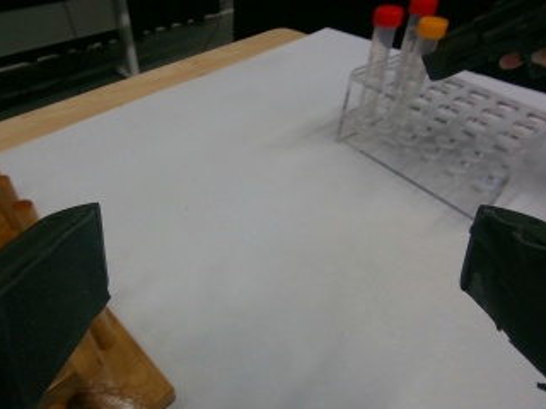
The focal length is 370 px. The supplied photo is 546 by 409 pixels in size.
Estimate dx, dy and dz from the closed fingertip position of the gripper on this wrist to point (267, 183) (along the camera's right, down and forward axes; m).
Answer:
(-0.008, -0.026, 0.213)

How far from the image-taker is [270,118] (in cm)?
40.9

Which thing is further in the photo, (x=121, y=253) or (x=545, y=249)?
(x=121, y=253)

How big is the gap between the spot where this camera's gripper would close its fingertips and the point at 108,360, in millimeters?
136

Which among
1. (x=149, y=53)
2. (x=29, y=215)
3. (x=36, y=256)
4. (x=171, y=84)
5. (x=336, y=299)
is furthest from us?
(x=149, y=53)

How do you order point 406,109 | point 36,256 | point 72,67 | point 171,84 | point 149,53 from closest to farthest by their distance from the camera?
point 36,256 < point 406,109 < point 171,84 < point 72,67 < point 149,53

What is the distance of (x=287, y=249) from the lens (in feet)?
0.895

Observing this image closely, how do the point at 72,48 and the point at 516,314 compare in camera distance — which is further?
the point at 72,48

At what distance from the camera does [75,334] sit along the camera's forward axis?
0.238ft

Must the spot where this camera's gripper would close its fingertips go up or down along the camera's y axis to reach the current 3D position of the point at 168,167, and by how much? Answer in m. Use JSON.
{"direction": "up", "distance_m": 0.041}

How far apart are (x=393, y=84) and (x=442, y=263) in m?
0.158

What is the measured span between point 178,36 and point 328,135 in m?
2.190

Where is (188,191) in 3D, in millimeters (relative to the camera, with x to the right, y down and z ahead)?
(-72, -11, 312)

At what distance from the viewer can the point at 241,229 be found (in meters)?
0.285

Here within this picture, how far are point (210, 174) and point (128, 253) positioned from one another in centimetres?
10.6

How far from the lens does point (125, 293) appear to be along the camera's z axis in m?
0.234

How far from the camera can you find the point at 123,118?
38.9cm

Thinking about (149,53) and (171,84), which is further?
(149,53)

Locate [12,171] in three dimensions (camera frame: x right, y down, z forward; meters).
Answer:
(-0.232, -0.030, 0.314)

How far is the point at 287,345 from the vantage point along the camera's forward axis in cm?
21.9

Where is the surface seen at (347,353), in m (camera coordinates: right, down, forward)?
(0.043, 0.087, 0.218)

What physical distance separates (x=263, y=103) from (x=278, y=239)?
0.696ft

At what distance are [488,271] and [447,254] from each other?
22.0cm

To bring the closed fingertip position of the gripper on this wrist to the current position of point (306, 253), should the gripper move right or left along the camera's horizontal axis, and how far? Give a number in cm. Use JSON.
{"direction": "right", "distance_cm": 2.2}

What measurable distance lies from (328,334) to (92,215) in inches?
7.10

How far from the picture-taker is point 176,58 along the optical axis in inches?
78.78

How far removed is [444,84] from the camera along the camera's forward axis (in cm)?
33.9
